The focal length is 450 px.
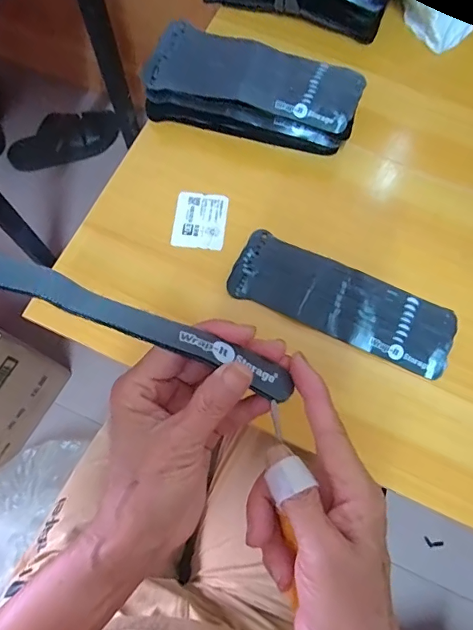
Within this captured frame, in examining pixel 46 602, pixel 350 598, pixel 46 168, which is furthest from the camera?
pixel 46 168

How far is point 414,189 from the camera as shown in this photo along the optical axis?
0.467 metres

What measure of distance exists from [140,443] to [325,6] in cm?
48.8

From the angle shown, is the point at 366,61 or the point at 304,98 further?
the point at 366,61

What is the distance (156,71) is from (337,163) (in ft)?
0.657

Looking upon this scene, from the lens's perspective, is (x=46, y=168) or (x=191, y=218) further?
(x=46, y=168)

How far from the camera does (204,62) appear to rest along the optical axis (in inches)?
17.36

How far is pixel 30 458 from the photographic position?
758 millimetres

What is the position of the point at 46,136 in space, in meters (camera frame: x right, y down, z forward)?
(-0.454, -0.427, 1.082)

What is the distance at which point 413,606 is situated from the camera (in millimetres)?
788

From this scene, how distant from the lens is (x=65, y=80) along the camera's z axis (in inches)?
43.09

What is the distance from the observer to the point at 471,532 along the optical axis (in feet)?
2.588

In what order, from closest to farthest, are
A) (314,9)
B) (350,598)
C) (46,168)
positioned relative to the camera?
(350,598)
(314,9)
(46,168)

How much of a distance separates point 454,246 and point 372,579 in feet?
1.144

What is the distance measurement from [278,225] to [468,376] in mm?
223

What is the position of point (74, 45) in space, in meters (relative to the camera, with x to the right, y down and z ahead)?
(-0.373, -0.619, 1.042)

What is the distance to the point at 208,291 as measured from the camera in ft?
1.347

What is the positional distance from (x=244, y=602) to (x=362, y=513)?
27.0 centimetres

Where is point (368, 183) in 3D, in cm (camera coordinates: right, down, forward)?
(13.6, -13.5, 46.6)

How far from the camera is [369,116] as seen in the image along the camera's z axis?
480 millimetres

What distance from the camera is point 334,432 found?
0.760 ft

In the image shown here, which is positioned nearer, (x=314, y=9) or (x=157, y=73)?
(x=157, y=73)

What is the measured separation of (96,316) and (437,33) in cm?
50.3
